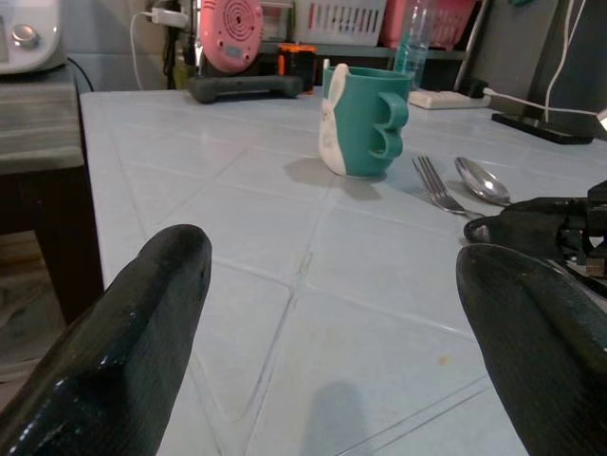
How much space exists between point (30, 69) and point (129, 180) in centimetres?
48.6

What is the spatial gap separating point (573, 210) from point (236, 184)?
25.2 centimetres

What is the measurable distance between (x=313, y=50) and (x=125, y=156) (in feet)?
1.53

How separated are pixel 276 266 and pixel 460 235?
0.15m

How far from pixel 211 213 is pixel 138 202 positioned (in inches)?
2.37

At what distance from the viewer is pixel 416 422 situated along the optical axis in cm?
15.3

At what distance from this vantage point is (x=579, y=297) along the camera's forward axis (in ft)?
0.23

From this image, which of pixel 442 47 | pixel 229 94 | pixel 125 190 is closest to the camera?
pixel 125 190

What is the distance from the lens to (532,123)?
0.66 m

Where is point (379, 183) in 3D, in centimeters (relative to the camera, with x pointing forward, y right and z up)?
(36.8, 7.1, 4.1)

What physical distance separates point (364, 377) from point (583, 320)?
0.390 feet

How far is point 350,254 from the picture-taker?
0.842 ft

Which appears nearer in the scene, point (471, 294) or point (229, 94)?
point (471, 294)

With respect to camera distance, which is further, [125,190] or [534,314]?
[125,190]

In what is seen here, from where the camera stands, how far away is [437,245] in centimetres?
27.5

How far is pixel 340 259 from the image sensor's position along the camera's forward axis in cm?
25.0

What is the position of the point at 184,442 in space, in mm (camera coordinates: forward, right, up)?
(137, -43, -76)

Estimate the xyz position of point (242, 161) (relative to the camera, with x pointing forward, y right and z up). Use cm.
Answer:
(40.0, -6.5, 6.8)

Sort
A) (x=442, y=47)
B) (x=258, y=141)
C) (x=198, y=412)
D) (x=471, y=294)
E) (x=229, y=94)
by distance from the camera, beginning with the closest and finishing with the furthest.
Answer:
(x=471, y=294) < (x=198, y=412) < (x=258, y=141) < (x=229, y=94) < (x=442, y=47)

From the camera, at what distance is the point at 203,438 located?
13.8 cm

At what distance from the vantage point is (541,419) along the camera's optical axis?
6.8 centimetres

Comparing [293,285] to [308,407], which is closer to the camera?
[308,407]

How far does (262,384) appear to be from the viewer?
162 millimetres
